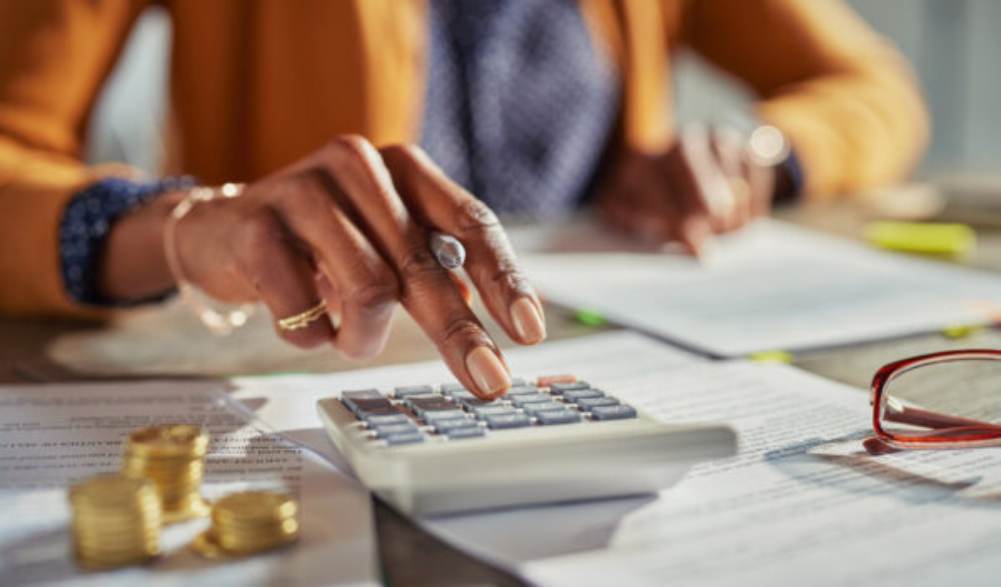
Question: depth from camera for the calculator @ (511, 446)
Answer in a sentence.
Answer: The depth of the calculator @ (511, 446) is 22.1 inches.

